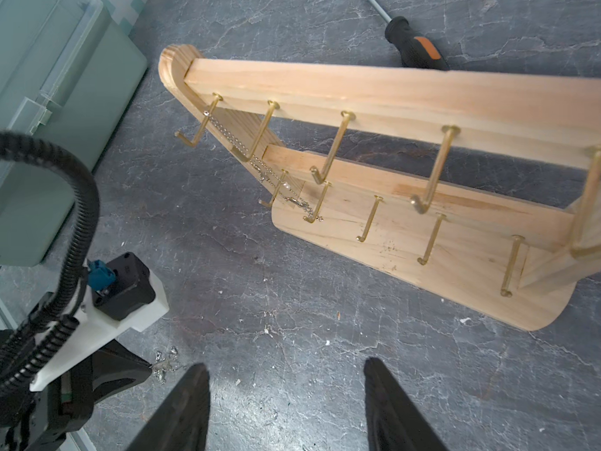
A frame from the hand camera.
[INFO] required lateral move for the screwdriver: Right.
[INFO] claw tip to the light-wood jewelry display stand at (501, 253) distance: 8.6 inches.
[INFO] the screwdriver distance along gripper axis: 10.3 inches.
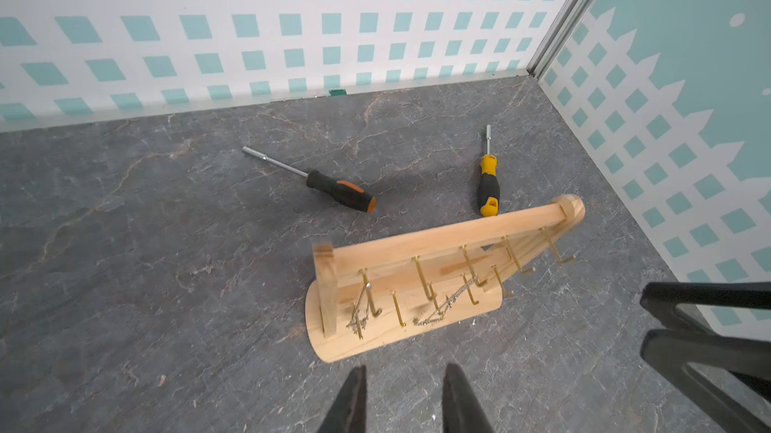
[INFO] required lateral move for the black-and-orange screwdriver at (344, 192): Left.
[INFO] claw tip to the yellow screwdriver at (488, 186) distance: 16.2 inches.
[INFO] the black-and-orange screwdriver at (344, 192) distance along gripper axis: 12.3 inches.
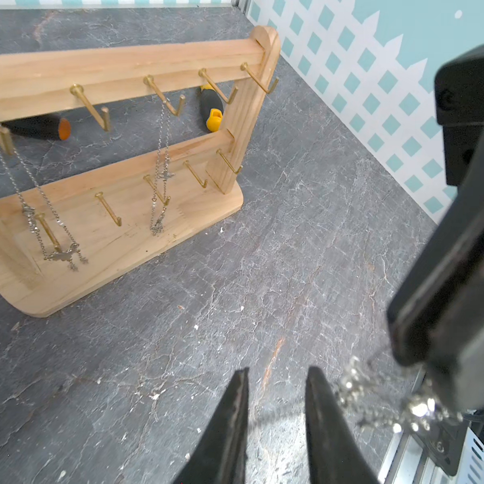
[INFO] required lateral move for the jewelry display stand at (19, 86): Left.
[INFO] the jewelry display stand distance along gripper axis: 3.1 inches.
